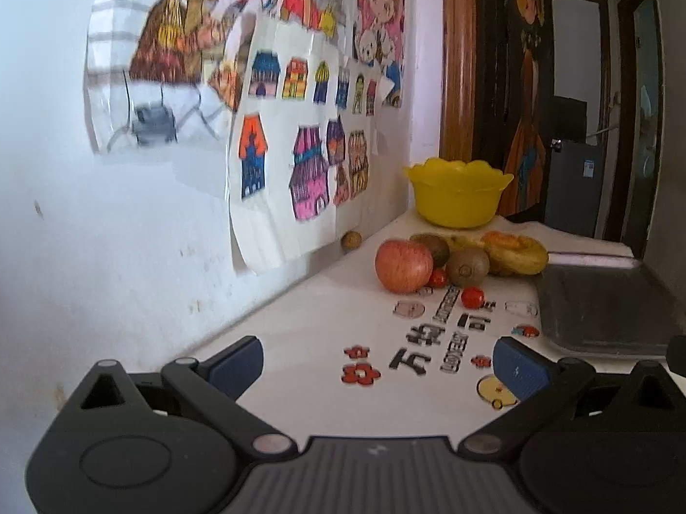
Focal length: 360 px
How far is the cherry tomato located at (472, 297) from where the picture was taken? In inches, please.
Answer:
15.4 inches
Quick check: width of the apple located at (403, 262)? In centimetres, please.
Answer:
6.7 centimetres
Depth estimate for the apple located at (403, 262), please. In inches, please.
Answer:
16.0 inches
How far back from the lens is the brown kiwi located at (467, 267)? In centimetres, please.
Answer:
42.5 centimetres
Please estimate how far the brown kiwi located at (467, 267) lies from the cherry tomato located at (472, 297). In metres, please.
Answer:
0.048 metres
